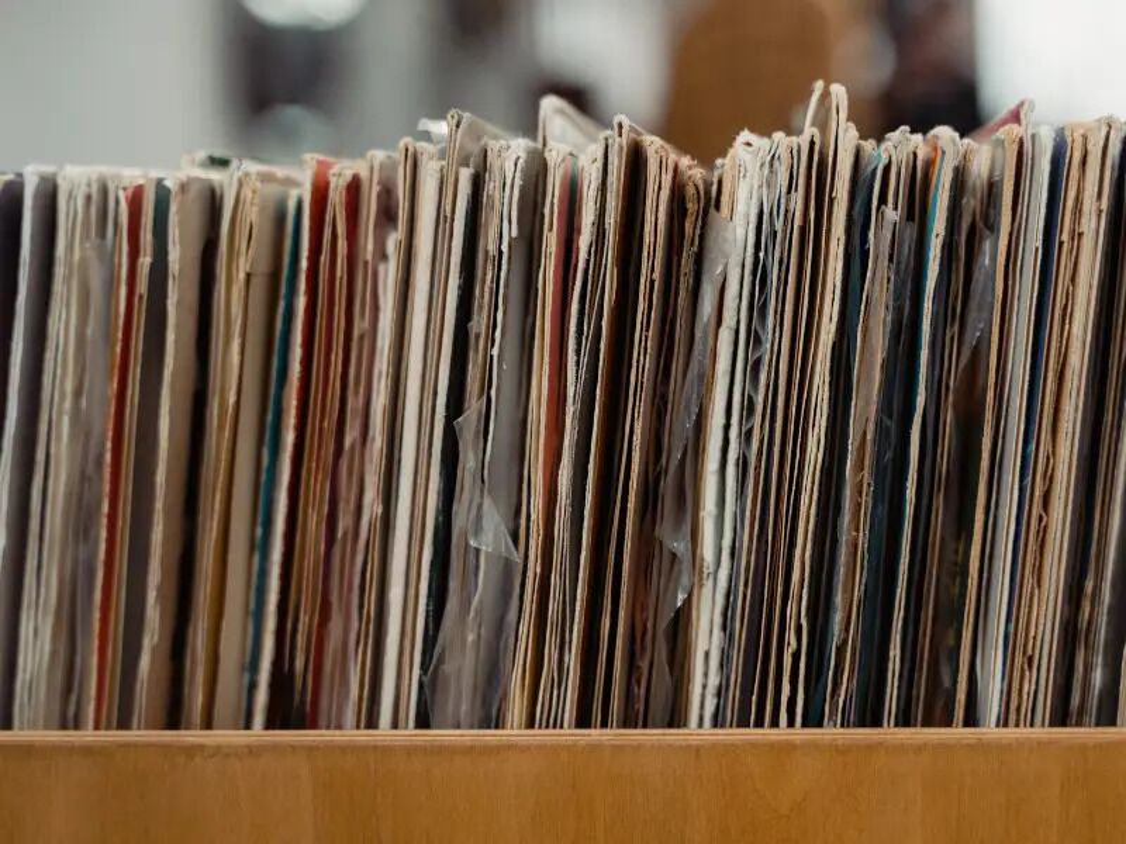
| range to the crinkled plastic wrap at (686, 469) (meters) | 0.609 |
